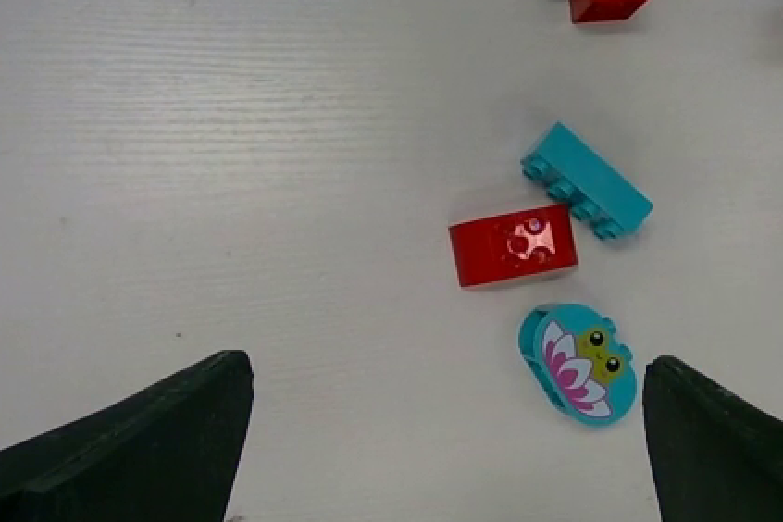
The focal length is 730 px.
Q: Suppose the cyan brick at (x=587, y=178) gets flicked horizontally so it crosses the whole picture before leaving. Does it go right or left?
Options: right | left
A: left
Q: Pulling the cyan brick at (x=587, y=178) to centre it in the picture: is the leading edge its right or left side?
Options: right | left
A: left
